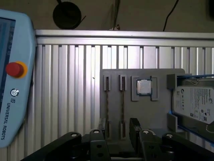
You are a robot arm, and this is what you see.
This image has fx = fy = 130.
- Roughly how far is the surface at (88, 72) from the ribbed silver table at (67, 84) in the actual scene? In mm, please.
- 58mm
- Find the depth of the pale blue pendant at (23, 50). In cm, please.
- 28.1cm
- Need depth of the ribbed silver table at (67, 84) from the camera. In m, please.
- 0.317m
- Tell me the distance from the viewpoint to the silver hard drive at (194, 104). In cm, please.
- 24.0cm
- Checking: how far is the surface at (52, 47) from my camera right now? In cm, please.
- 31.7cm
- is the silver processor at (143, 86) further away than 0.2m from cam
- Yes
